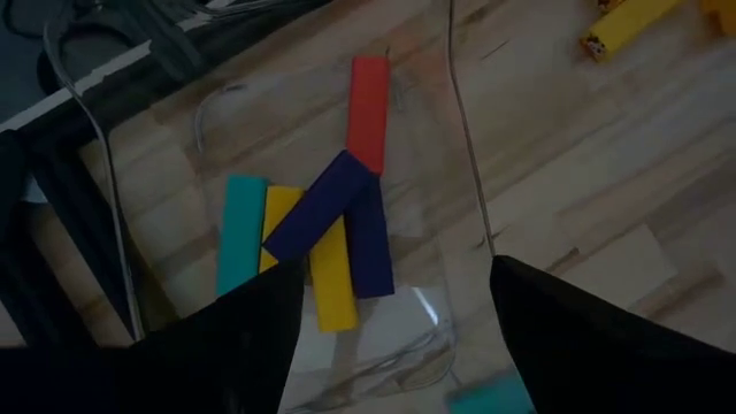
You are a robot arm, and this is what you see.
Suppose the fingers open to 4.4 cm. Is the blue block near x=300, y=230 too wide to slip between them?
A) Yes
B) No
B) No
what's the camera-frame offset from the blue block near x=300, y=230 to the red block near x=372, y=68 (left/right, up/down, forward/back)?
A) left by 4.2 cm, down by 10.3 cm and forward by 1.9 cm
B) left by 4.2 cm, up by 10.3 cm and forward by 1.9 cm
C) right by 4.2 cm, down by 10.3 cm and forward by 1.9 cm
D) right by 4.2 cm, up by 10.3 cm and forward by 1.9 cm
D) right by 4.2 cm, up by 10.3 cm and forward by 1.9 cm
